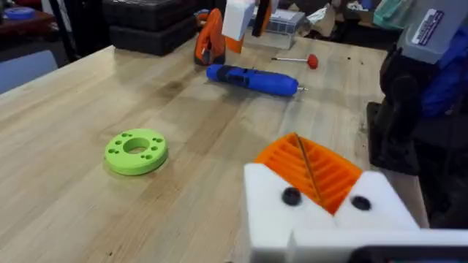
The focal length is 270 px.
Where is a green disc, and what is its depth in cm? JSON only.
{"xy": [135, 154], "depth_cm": 38.4}
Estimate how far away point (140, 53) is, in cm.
73.4
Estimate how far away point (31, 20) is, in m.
1.272
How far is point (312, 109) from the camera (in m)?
0.546
